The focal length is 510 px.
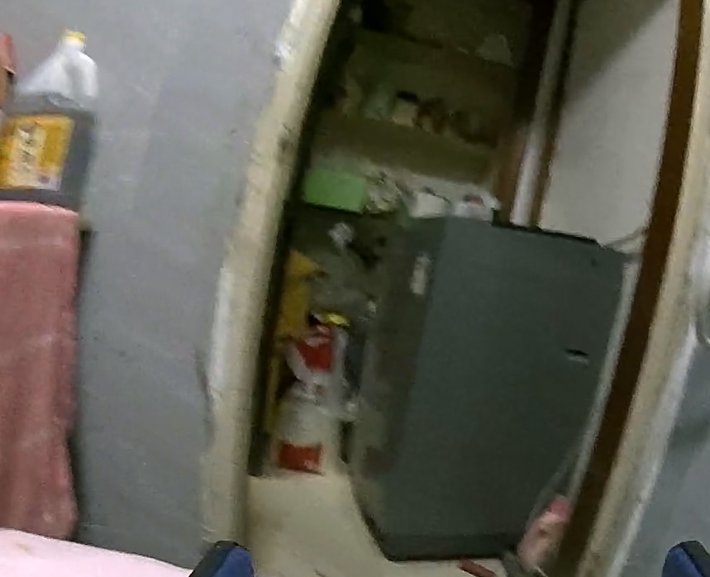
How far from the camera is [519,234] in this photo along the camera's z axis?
109.4 cm

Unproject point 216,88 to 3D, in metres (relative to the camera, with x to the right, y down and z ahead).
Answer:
(-0.201, -0.286, 0.657)

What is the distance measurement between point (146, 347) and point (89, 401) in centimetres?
12.4

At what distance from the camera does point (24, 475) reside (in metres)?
0.46

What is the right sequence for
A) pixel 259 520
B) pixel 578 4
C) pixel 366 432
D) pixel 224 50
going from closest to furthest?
pixel 224 50, pixel 259 520, pixel 366 432, pixel 578 4

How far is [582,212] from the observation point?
149.1 centimetres

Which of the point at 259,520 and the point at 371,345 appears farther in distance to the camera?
the point at 371,345

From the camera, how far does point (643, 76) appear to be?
1242 millimetres

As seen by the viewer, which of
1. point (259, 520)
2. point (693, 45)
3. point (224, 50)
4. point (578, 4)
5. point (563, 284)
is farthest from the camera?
point (578, 4)

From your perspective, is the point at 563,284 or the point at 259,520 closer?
the point at 563,284

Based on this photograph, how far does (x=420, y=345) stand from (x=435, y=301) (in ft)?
0.34

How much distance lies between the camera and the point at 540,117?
187.7 centimetres

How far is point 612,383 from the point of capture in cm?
88.5

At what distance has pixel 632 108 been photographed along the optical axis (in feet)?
4.19

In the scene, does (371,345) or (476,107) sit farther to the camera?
(476,107)

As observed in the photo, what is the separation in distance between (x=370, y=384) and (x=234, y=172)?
92.9 cm

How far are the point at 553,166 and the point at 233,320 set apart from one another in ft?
4.87

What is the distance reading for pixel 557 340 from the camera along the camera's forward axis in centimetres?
113.4

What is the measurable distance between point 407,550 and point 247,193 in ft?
3.11

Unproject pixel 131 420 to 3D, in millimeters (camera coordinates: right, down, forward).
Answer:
(-332, 171, 674)

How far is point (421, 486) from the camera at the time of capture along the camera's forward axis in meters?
1.12

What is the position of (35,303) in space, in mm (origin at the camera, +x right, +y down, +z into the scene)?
(-360, -6, 490)

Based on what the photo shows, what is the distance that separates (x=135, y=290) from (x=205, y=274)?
0.10m
